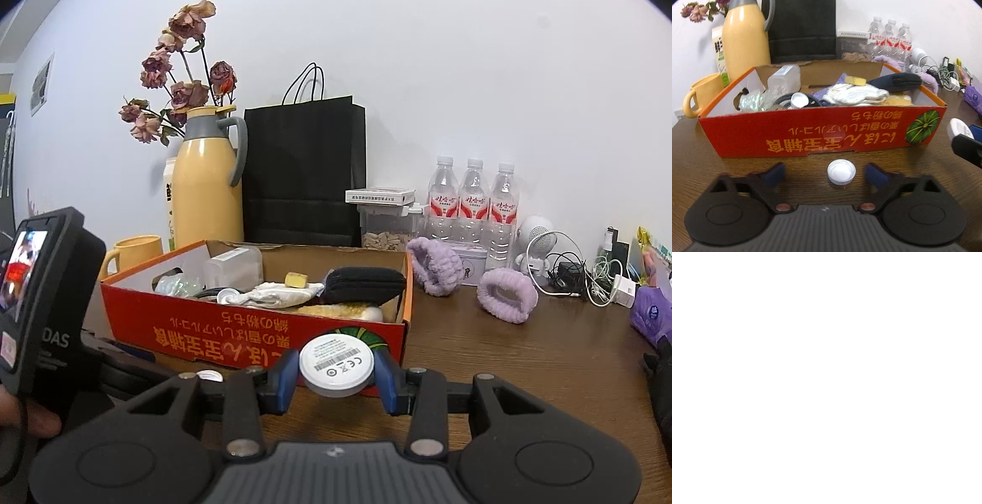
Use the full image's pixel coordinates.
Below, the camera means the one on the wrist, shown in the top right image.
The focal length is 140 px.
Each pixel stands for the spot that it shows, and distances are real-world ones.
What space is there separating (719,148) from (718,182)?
10.8 cm

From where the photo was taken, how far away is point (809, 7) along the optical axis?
0.331 meters

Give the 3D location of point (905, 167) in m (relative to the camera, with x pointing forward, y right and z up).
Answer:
(0.159, 0.100, -0.048)

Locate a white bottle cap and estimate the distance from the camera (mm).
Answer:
[841, 172], 145 mm

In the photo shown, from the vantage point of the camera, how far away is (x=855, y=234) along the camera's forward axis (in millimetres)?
43

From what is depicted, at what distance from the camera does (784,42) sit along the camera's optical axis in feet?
1.319

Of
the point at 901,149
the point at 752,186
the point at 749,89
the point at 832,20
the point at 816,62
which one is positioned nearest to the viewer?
the point at 752,186

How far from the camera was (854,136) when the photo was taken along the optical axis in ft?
0.520

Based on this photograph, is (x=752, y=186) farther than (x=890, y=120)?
No

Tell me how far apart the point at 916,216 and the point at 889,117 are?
0.378ft

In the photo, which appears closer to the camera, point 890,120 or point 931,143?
point 890,120

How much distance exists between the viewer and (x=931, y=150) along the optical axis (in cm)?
17.9

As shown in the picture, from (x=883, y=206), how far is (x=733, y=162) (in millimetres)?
183

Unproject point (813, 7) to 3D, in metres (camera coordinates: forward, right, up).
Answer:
(0.329, -0.038, 0.379)

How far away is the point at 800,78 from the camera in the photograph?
0.301m

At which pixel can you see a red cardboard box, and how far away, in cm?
[808, 133], 14.8 cm

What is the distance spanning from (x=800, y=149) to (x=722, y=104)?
137mm

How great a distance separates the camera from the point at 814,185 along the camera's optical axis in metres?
0.144

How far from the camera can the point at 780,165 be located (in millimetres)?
129
